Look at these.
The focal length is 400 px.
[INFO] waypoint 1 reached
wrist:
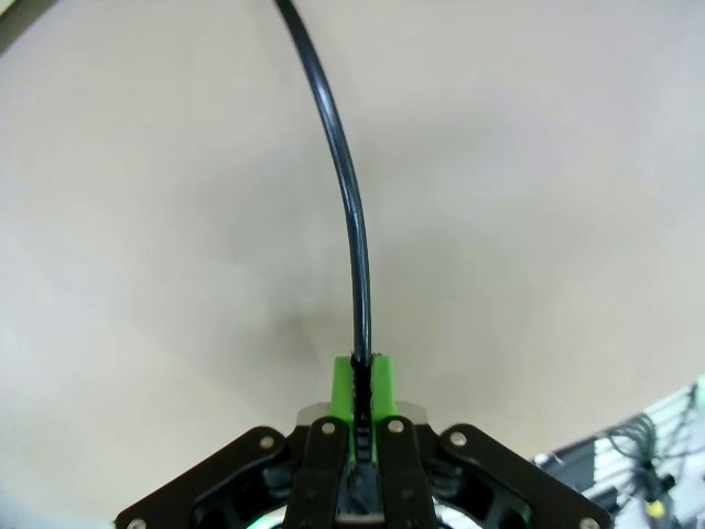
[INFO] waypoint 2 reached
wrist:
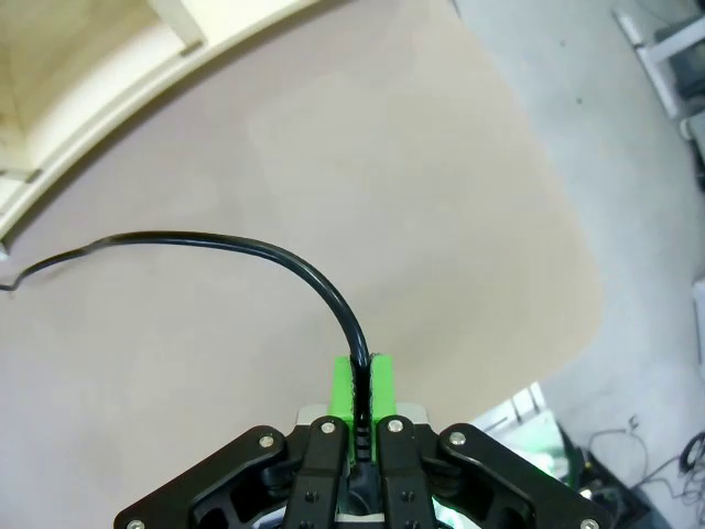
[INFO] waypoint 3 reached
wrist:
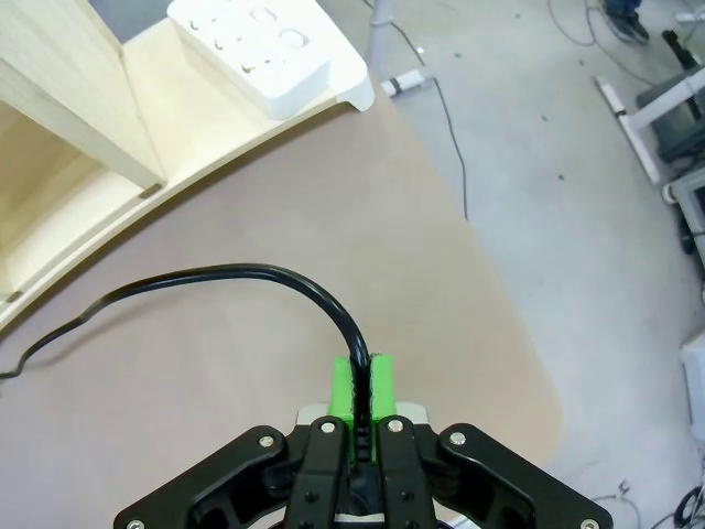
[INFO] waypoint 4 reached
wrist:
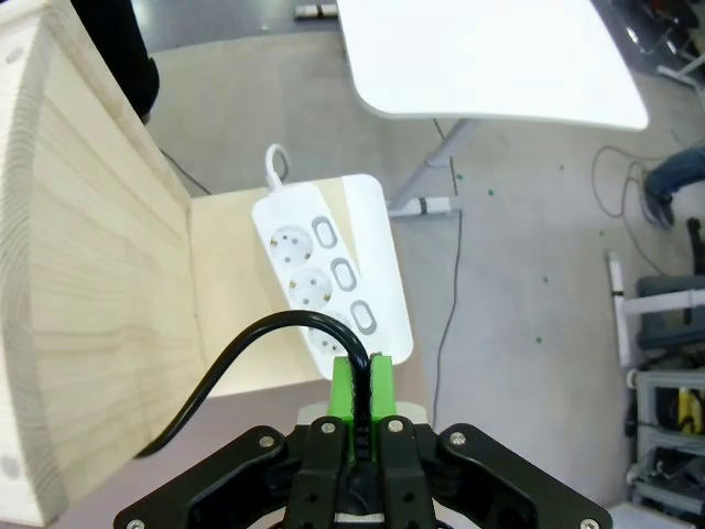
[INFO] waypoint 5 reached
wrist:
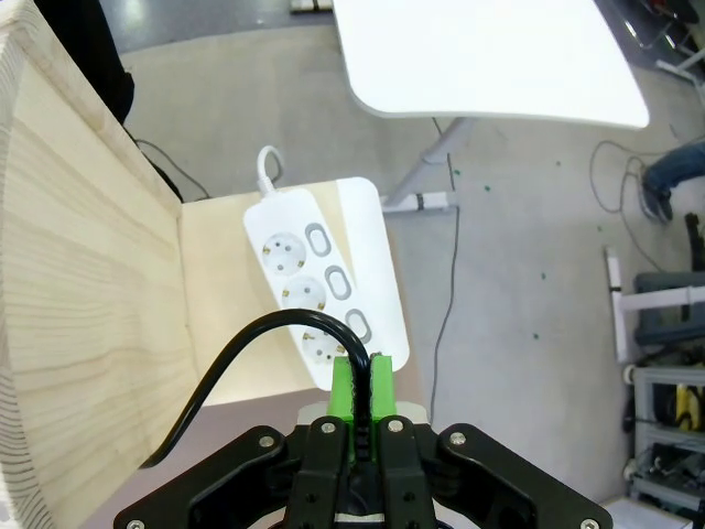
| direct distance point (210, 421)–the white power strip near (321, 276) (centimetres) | 21 |
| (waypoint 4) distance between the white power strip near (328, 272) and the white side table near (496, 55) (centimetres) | 47 |
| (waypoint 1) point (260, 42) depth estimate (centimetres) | 18 |
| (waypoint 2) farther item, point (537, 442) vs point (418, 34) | point (537, 442) |
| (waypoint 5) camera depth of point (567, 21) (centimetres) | 59 |
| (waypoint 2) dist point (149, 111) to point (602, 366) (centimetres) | 156 |
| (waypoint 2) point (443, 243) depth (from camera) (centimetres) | 36 |
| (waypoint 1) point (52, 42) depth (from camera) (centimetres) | 17 |
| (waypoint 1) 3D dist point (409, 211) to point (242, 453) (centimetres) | 14 |
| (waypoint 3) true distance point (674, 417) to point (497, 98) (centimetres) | 153 |
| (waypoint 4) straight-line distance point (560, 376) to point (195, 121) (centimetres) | 175 |
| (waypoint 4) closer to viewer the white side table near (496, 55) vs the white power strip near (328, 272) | white power strip |
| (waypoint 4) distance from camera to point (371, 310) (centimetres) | 35 |
